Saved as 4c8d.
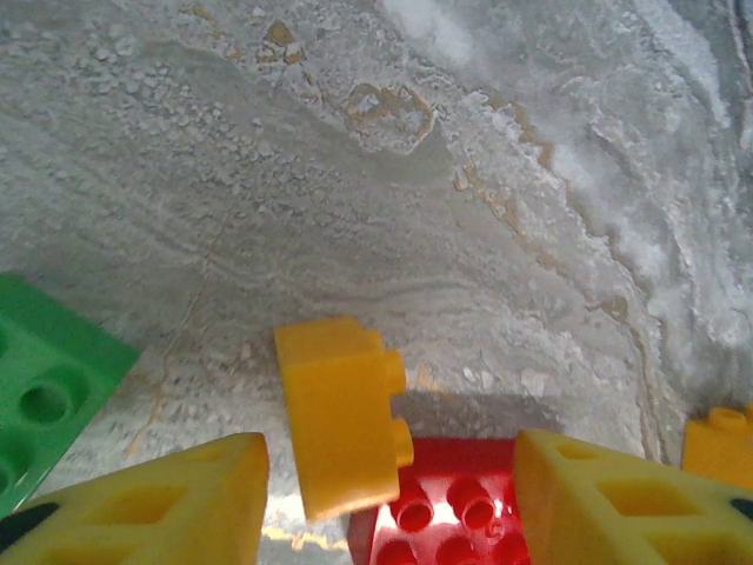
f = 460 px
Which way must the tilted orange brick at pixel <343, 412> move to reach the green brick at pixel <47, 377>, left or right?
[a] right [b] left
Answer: b
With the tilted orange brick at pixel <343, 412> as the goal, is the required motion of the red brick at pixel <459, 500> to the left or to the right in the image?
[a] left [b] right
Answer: a
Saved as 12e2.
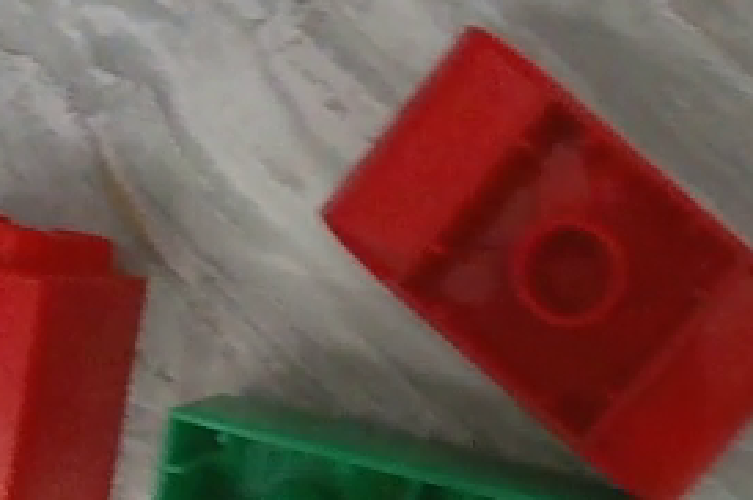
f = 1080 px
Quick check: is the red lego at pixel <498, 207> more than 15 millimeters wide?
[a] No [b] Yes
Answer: b
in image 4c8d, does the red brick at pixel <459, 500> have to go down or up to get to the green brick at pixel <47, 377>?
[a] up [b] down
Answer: a
